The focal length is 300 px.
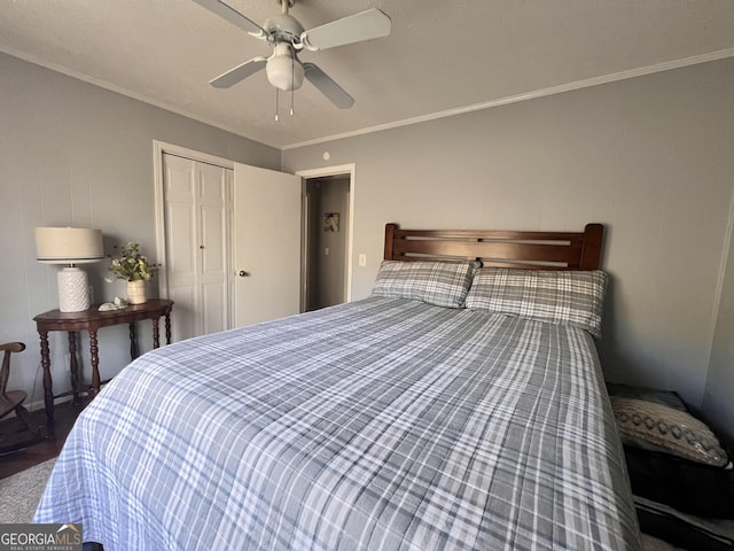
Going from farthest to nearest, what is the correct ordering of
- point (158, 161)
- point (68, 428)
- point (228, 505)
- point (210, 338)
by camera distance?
point (158, 161) > point (68, 428) > point (210, 338) > point (228, 505)

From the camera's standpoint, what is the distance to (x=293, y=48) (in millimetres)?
1362

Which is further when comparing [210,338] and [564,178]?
[564,178]

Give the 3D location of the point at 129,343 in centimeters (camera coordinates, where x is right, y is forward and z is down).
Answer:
(-201, 250, 58)

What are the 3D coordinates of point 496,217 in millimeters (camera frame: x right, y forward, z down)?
(1036, 2377, -465)

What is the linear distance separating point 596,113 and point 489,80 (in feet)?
2.47

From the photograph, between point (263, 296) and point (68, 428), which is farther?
point (263, 296)

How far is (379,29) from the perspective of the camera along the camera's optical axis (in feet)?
3.78

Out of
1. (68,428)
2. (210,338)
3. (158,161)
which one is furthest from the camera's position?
(158,161)

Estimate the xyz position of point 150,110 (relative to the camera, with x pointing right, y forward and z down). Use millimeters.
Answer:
(-1814, 2484, -1381)

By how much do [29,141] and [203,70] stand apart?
1220 millimetres

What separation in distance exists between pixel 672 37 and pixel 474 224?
1419mm

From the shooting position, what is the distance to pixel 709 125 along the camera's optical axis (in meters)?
1.71

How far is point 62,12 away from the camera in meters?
1.50

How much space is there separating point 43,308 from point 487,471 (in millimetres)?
2898

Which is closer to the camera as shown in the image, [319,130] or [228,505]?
[228,505]

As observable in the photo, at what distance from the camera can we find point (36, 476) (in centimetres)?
152

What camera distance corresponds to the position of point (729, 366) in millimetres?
1556

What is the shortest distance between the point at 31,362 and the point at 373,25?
2.95 metres

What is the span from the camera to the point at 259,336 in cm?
136

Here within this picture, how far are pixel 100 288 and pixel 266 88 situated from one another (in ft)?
6.56

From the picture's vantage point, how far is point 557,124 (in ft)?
6.95

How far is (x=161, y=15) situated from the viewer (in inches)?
59.1
